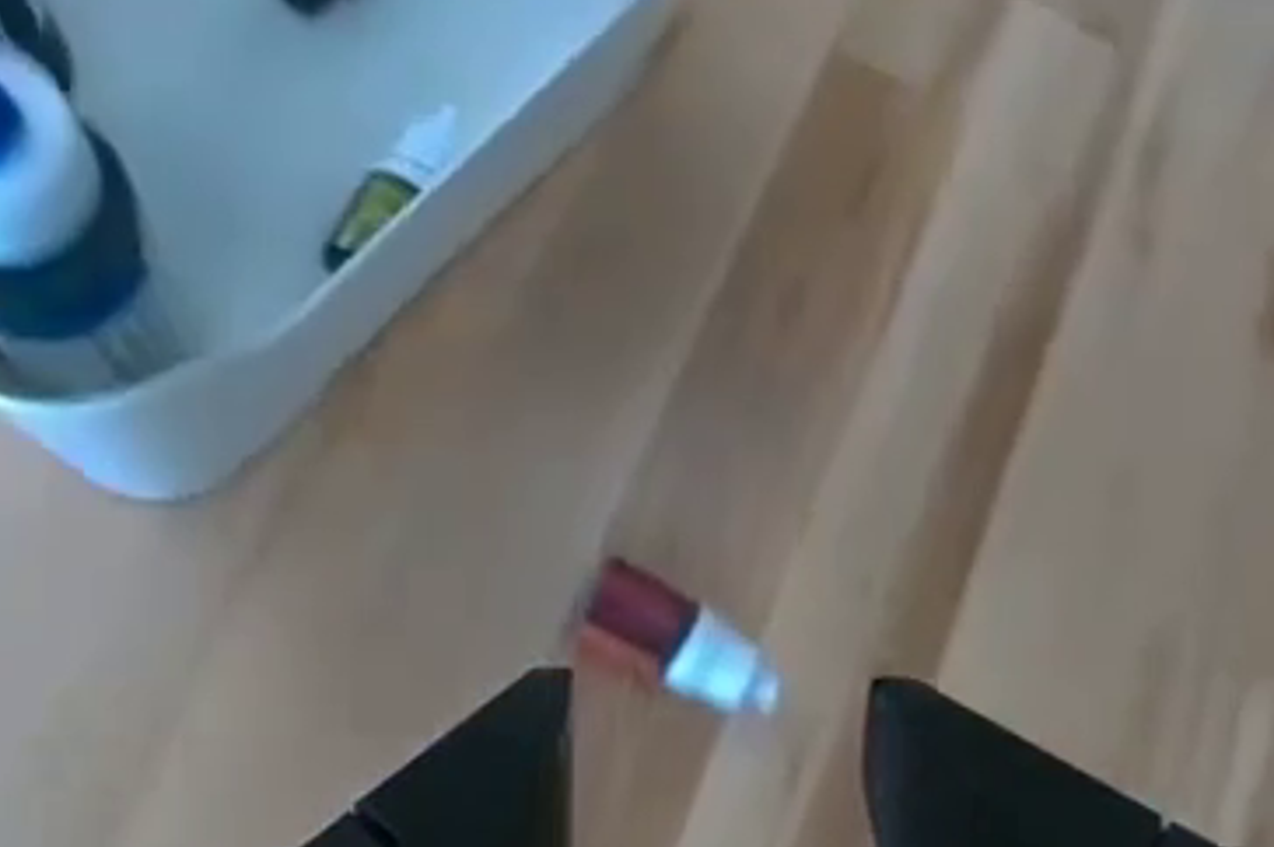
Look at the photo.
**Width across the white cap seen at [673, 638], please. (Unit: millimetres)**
20

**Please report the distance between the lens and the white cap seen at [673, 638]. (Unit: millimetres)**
250

